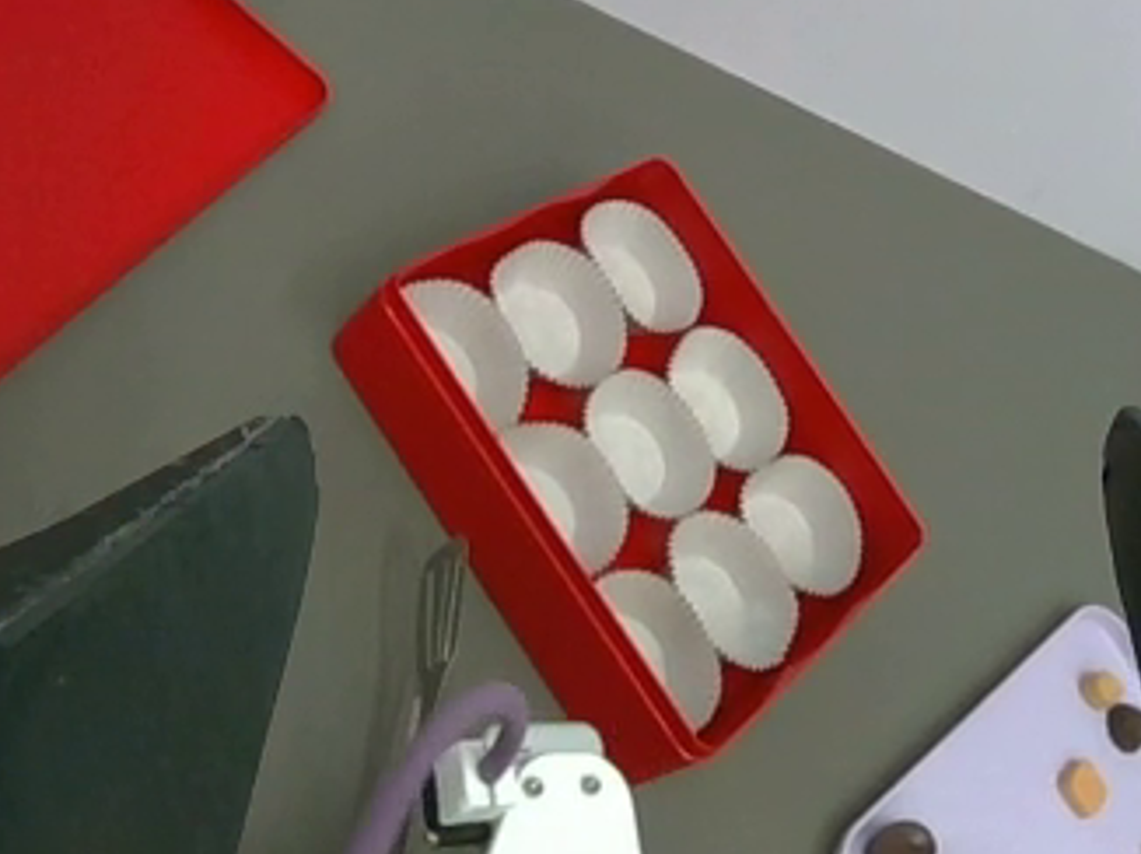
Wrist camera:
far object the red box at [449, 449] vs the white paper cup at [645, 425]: white paper cup
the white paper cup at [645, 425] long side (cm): 7.5
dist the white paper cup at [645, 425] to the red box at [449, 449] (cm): 12.0
